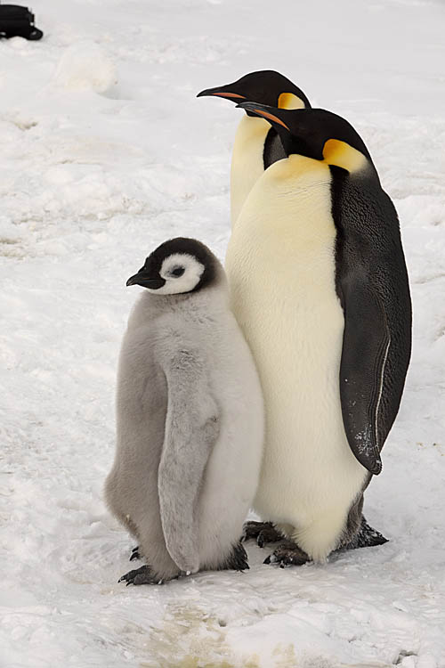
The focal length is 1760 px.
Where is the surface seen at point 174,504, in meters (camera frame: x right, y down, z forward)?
(-0.11, 0.40, 4.16)

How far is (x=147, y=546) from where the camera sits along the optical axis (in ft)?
14.5

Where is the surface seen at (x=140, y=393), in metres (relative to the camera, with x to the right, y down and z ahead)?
(-0.20, 0.14, 4.28)

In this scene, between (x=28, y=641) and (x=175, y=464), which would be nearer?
(x=28, y=641)

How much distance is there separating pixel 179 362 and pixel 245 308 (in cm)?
49

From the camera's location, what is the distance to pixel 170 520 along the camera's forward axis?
4.17 meters

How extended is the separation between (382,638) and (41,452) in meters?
2.33

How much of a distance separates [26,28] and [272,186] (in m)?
12.2

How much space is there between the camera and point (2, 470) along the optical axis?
551 centimetres

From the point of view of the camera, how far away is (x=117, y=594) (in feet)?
13.9

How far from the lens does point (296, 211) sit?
4488mm

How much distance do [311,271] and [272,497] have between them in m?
0.74

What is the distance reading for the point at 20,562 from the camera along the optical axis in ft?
14.7

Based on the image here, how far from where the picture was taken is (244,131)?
6.04m

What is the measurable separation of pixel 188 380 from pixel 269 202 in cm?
64

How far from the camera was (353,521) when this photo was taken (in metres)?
4.99

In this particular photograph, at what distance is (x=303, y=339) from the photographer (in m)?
4.54

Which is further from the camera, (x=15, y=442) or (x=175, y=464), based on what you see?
(x=15, y=442)

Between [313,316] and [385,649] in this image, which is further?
[313,316]

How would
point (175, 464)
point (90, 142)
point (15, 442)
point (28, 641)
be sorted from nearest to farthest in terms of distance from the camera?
point (28, 641) < point (175, 464) < point (15, 442) < point (90, 142)

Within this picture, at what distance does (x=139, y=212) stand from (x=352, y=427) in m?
6.01

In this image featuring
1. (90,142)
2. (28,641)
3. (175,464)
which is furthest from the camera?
(90,142)

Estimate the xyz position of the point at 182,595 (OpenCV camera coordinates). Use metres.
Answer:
(-0.09, 0.62, 4.21)
